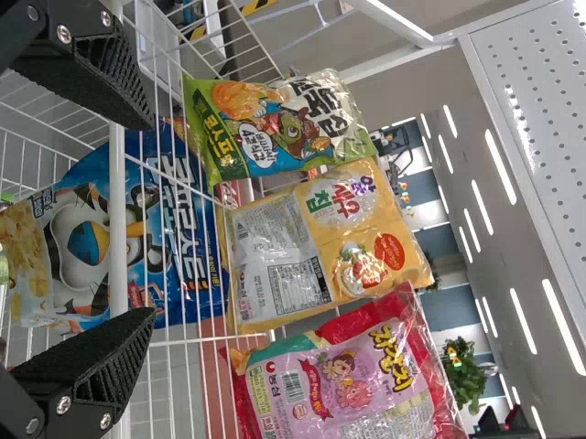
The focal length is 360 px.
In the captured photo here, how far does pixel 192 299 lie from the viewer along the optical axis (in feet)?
1.450

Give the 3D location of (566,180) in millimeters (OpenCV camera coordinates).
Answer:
(296, -41, 393)

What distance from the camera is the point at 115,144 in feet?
0.987

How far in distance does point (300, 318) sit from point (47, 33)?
1.190 feet

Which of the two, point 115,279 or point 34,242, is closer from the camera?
point 115,279

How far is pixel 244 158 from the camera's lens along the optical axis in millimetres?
417

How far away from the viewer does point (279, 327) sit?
42.9 centimetres

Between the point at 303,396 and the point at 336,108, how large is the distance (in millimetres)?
340

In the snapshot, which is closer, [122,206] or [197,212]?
[122,206]

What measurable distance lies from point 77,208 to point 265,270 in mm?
252

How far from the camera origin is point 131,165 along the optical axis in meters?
0.457

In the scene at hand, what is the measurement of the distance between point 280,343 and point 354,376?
84 mm

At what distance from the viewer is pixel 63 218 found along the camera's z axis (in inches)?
17.63

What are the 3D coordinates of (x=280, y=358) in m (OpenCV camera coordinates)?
(-0.017, 0.147, 0.372)

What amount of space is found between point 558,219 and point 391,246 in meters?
0.180

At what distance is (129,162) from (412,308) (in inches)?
15.22

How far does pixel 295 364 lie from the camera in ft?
1.210

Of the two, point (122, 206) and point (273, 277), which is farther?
point (273, 277)

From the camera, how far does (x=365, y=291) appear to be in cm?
40.7

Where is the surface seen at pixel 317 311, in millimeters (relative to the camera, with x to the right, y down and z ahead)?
(23, 107, 410)

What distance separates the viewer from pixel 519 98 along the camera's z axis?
0.433 metres
